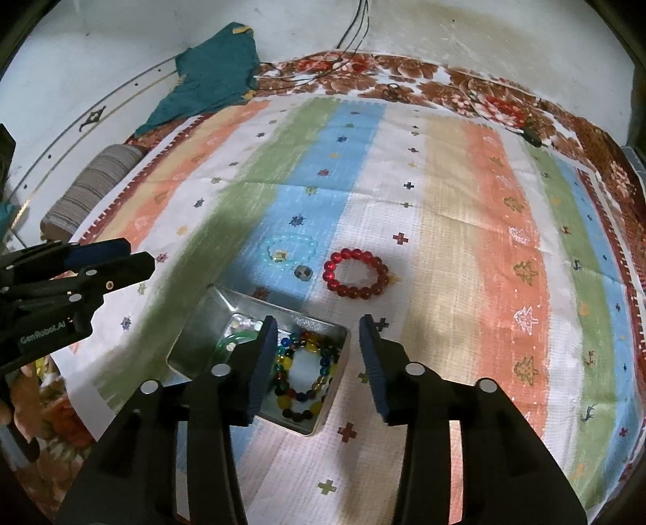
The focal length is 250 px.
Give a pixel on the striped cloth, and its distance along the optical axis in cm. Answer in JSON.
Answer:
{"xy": [444, 225], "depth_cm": 30.6}

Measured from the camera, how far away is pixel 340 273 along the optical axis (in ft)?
0.942

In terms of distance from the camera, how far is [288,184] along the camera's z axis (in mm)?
388

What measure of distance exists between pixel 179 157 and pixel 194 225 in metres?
0.294

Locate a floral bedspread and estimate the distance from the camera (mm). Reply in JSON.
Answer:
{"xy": [496, 101], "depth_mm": 504}

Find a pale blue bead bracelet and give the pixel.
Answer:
[291,250]

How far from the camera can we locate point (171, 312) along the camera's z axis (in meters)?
0.273

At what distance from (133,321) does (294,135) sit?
1.506 feet

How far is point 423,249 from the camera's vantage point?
0.955ft

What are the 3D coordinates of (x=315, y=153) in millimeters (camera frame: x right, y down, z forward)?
(-13, -205, 430)

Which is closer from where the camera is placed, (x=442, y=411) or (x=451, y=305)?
(x=442, y=411)

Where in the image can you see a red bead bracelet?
(355, 275)

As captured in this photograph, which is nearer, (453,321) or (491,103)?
(453,321)

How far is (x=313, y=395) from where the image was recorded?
0.708 ft

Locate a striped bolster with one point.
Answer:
[93, 186]

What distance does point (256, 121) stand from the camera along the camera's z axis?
0.545 m

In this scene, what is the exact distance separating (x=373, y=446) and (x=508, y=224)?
35.0 cm

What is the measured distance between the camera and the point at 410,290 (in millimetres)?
265

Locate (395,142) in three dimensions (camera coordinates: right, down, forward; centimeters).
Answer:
(14.2, -23.7, 43.0)

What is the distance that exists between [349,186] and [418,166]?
0.137m

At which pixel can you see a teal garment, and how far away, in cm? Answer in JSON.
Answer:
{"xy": [210, 76], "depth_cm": 65.9}

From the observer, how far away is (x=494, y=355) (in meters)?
0.210

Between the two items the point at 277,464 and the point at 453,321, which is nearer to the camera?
the point at 277,464
